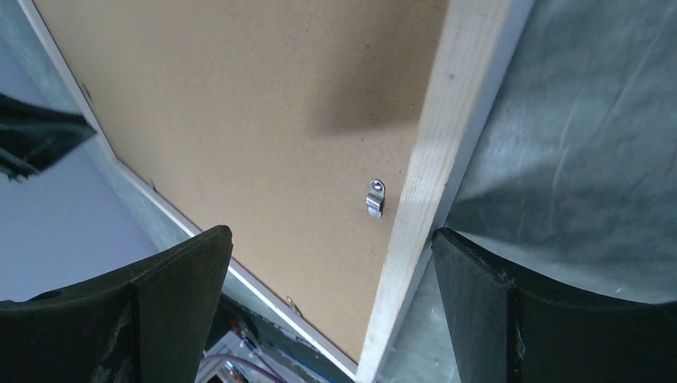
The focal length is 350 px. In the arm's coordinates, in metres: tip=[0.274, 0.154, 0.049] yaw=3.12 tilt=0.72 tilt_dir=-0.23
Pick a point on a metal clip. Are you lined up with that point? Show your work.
Metal clip: pixel (377, 193)
Spot straight below the gripper: (374, 196)
Error right in the image ≈ 0.001 m
Error up in the image ≈ 0.003 m
Image right, in the arm's axes = (cos(yaw), sin(yaw)) = (cos(3.12), sin(3.12)) = (-1.000, 0.022)
Image up, in the arm's axes = (-sin(yaw), cos(yaw)) = (-0.022, -1.000)
Move = error right * image right + error up * image up = 0.001 * (-1.000, 0.022) + 0.003 * (-0.022, -1.000) = (-0.001, -0.003) m
Goal = tip + move = (0.274, 0.154) + (-0.001, -0.003) = (0.273, 0.151) m
Distance to move = sqrt((-0.001)^2 + (-0.003)^2) = 0.003 m
Lined up (within 0.02 m)? 0.003 < 0.02, so yes
